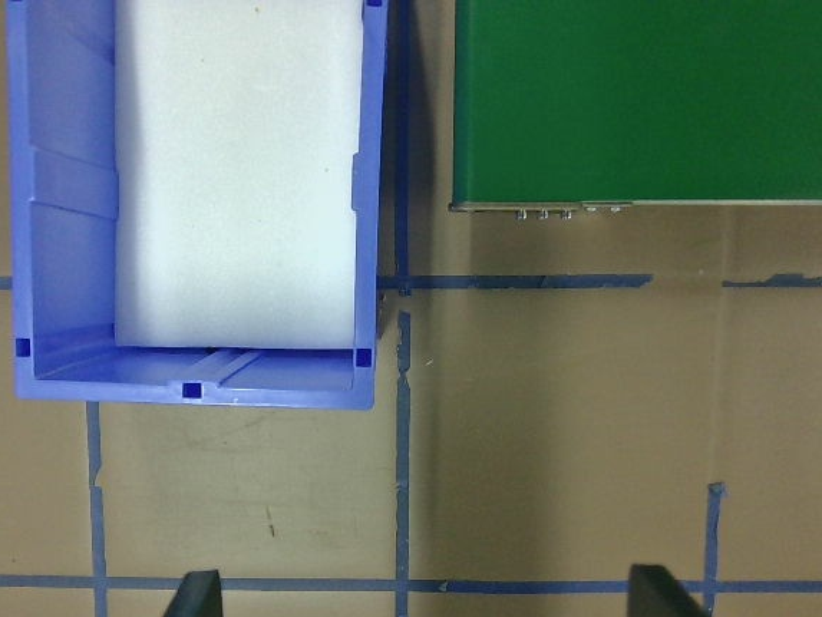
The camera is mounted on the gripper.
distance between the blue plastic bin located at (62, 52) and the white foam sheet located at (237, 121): 0.11 m
